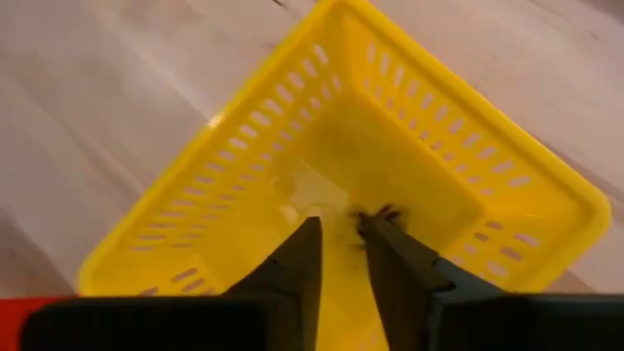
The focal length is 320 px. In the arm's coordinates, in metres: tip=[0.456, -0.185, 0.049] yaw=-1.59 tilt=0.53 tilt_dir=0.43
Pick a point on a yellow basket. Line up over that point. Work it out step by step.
Yellow basket: pixel (356, 130)
Spot straight below the gripper: (364, 223)
Error right in the picture ≈ -0.003 m
Error up in the picture ≈ 0.046 m
Picture right, in the arm's axes = (cos(yaw), sin(yaw)) = (cos(-1.59), sin(-1.59)) = (-0.019, -1.000)
Picture up, in the arm's axes = (-sin(yaw), cos(yaw)) = (1.000, -0.019)
Move = error right × picture right + error up × picture up = -0.003 × (-0.019, -1.000) + 0.046 × (1.000, -0.019) = (0.046, 0.002) m
Target = tip + move = (0.456, -0.185) + (0.046, 0.002) = (0.502, -0.183) m
Length of the move = √(0.046² + 0.002²) = 0.046 m
Already lined up (within 0.02 m)? 0.046 ≥ 0.02, so no
